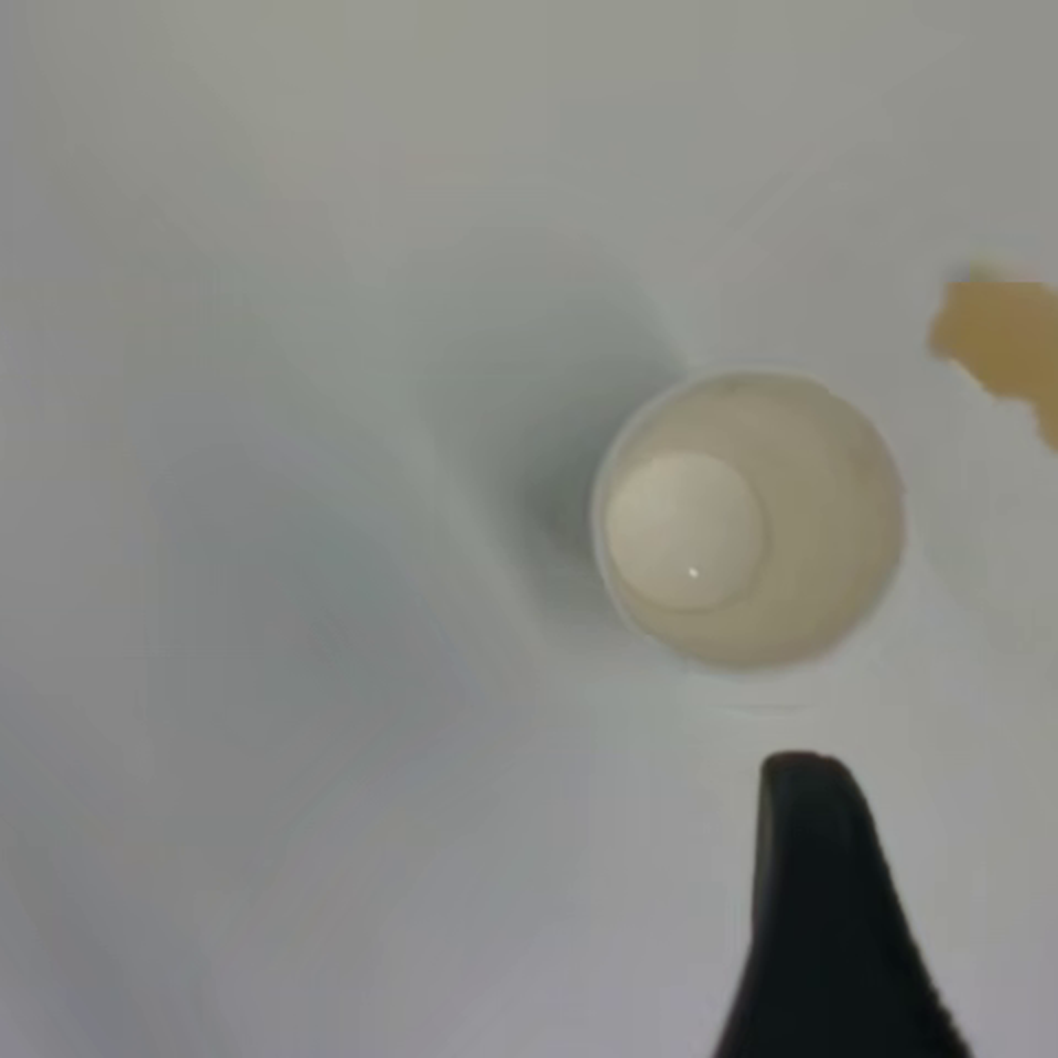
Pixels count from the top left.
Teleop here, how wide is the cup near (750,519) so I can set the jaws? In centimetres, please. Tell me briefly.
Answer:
Edge to edge, the cup near (750,519) spans 11 centimeters.
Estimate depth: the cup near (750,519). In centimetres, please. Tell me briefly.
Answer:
In camera coordinates, the cup near (750,519) has a depth of 50 centimeters.
